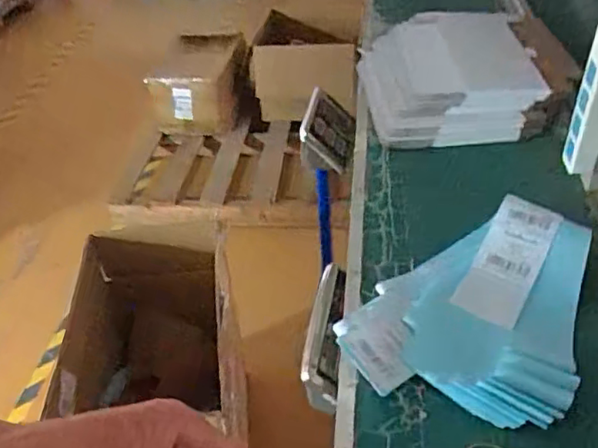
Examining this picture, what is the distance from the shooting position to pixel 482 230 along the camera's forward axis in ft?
2.898

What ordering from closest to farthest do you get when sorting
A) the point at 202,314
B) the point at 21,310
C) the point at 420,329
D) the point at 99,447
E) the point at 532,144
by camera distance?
1. the point at 99,447
2. the point at 420,329
3. the point at 532,144
4. the point at 202,314
5. the point at 21,310

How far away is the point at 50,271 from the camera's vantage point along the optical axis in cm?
225.9

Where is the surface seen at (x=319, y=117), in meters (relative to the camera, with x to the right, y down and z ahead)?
(0.047, -0.252, 1.417)

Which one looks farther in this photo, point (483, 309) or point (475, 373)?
point (483, 309)

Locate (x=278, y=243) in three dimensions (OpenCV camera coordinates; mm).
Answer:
(-72, 68, 2074)

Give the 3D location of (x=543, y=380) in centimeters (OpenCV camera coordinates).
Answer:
(26.8, 17.3, 67.1)

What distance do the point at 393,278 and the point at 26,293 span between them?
6.131ft

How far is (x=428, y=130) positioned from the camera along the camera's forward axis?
43.71 inches

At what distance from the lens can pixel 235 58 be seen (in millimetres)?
2201

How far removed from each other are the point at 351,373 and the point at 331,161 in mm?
696

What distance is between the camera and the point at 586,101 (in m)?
0.925

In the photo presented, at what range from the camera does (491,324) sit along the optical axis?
76.3 cm

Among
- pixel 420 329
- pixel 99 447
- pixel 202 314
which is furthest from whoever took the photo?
pixel 202 314

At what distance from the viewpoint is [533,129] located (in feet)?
3.658

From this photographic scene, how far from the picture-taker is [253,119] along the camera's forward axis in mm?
2321

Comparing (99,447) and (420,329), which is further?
(420,329)

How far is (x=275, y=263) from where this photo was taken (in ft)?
6.828

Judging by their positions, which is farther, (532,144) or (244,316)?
(244,316)

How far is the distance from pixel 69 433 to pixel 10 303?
222.3cm

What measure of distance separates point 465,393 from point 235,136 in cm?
173.6

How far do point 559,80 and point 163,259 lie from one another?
91.5 centimetres

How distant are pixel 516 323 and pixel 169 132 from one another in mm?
1773
